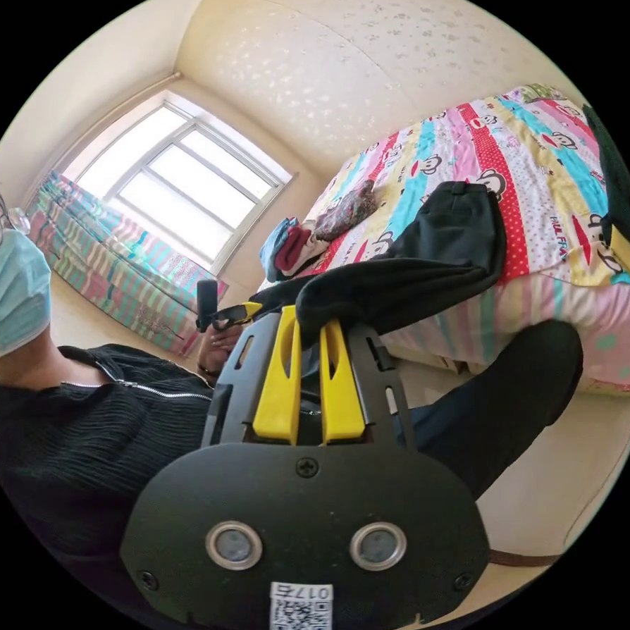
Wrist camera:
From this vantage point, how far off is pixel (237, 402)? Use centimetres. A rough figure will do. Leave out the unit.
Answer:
6
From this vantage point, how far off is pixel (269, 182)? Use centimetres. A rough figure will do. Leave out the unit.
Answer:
187
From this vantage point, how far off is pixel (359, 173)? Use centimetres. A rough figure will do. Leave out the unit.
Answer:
119
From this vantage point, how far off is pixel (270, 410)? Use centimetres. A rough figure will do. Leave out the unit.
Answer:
6
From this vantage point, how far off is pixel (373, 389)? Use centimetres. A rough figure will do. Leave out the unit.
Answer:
7
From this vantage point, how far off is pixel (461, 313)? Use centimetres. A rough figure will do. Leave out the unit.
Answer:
34
